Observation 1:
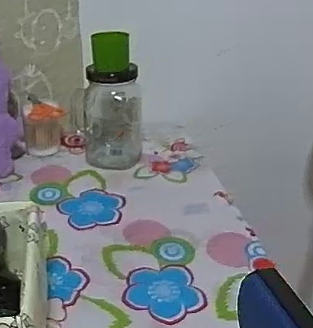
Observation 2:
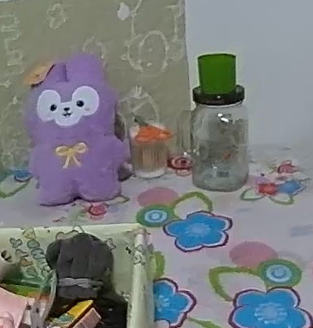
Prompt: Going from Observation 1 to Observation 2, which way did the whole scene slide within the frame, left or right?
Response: right

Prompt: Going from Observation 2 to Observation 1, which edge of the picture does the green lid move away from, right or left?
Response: right

